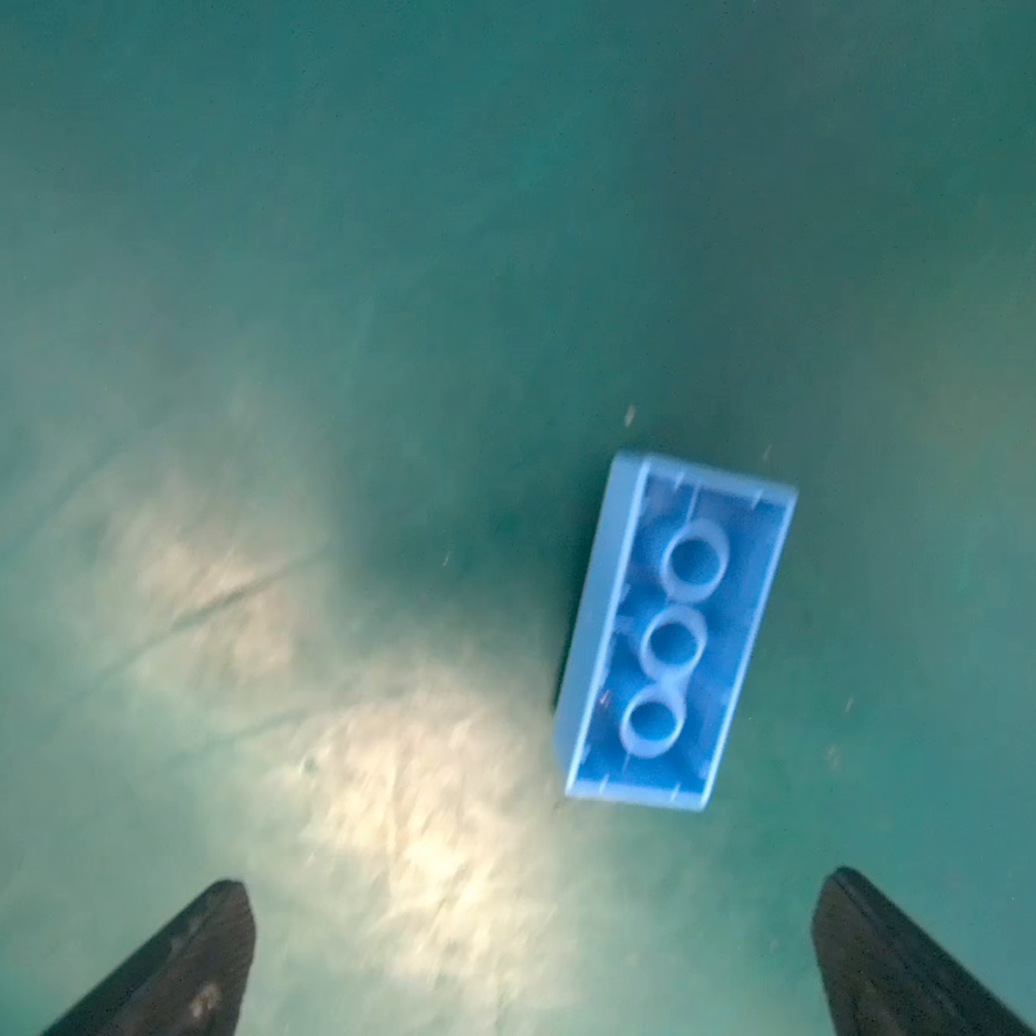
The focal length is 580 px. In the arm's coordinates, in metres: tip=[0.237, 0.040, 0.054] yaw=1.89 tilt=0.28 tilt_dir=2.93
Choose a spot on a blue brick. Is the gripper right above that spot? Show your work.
Blue brick: pixel (689, 533)
Going straight down, the gripper lands at: (488, 748)
Error right in the image ≈ 0.037 m
Error up in the image ≈ 0.052 m
Image right, in the arm's axes = (cos(yaw), sin(yaw)) = (cos(1.89), sin(1.89)) = (-0.314, 0.949)
Image up, in the arm's axes = (-sin(yaw), cos(yaw)) = (-0.949, -0.314)
Move = error right * image right + error up * image up = 0.037 * (-0.314, 0.949) + 0.052 * (-0.949, -0.314) = (-0.061, 0.019) m
New position = tip + move = (0.237, 0.040) + (-0.061, 0.019) = (0.176, 0.059) m
Distance to move = sqrt((-0.061)^2 + 0.019^2) = 0.064 m
Lined up (within 0.02 m)? 0.064 >= 0.02, so no
